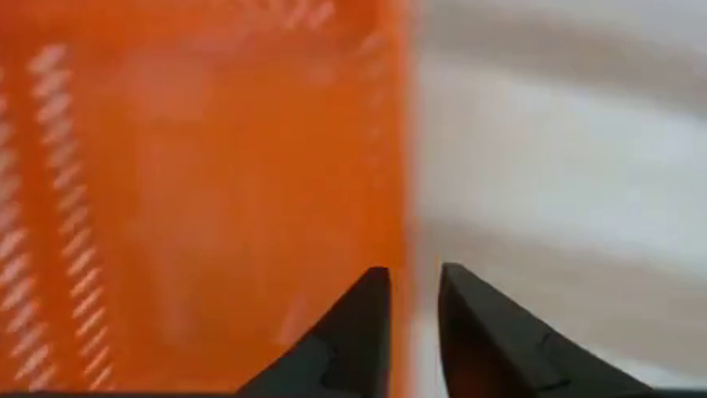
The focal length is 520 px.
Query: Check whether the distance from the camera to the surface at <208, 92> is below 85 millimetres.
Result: No.
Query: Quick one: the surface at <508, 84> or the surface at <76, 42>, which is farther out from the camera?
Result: The surface at <508, 84>.
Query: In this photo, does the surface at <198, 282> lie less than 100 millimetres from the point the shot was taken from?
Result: No.
